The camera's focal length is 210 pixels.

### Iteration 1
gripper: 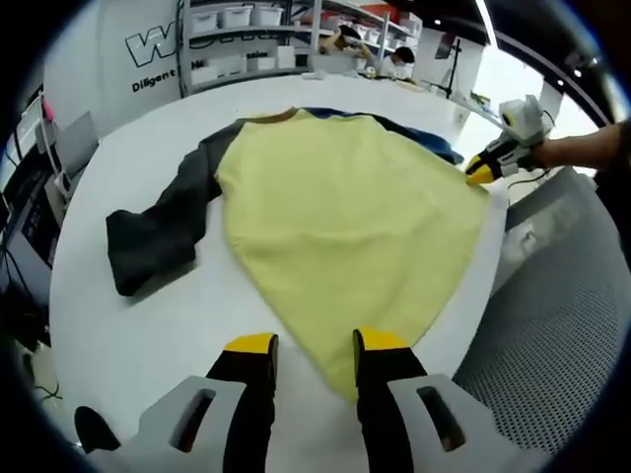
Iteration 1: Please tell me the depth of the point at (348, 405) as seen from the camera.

9.7cm, roughly.

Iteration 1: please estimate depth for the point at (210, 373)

The depth is 6.2cm.


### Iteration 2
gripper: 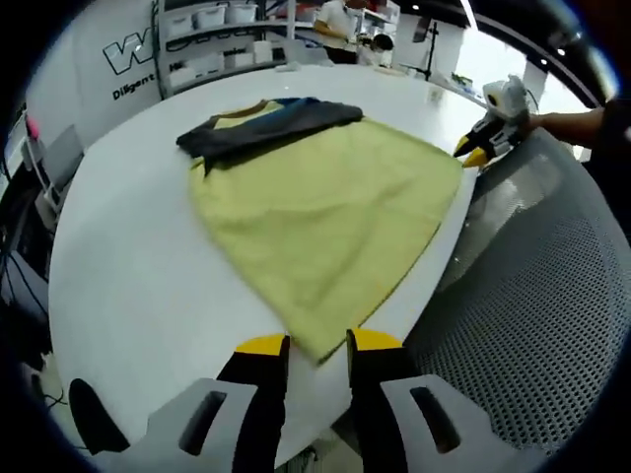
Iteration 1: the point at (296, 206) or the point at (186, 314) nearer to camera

It's the point at (186, 314).


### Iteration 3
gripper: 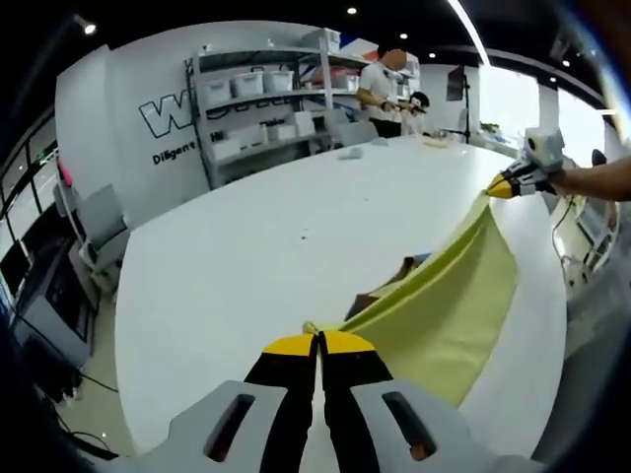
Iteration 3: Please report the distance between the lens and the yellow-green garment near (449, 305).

The depth is 21.4cm.

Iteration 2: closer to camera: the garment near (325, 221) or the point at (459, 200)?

The garment near (325, 221) is closer.

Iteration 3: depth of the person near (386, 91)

Depth: 143.5cm.

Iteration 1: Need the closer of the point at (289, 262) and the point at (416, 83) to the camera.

The point at (289, 262) is closer.

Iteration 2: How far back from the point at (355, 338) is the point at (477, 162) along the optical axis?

Looks like 16.2cm.

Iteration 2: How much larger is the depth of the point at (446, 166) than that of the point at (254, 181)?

By about 6.1cm.

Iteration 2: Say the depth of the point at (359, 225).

Depth: 18.7cm.

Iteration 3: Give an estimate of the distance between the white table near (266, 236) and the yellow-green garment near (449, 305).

Approximately 39.4cm.

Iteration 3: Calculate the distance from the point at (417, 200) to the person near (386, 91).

I get 148.8cm.

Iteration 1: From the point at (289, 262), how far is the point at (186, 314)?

About 9.1cm.

